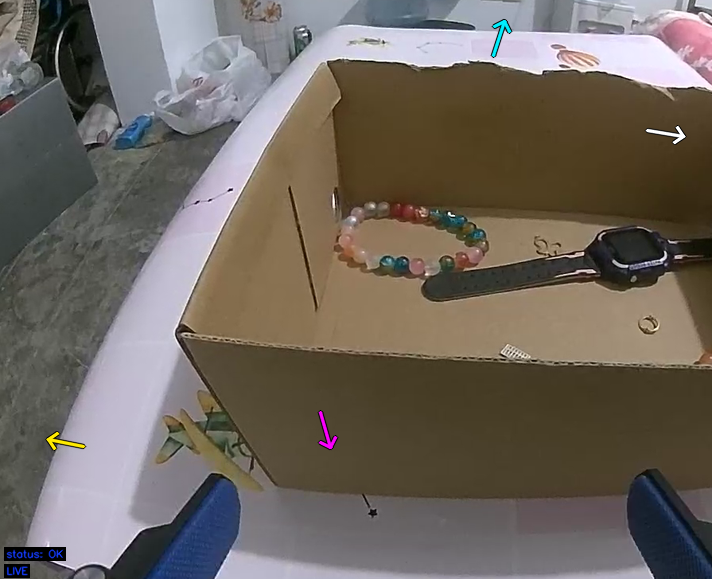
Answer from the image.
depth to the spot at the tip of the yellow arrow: 31.0 inches
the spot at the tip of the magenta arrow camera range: 6.7 inches
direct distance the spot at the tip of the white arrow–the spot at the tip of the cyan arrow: 77.4 inches
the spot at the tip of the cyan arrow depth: 73.1 inches
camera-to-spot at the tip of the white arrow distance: 10.5 inches
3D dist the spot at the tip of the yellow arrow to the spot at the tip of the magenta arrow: 35.0 inches
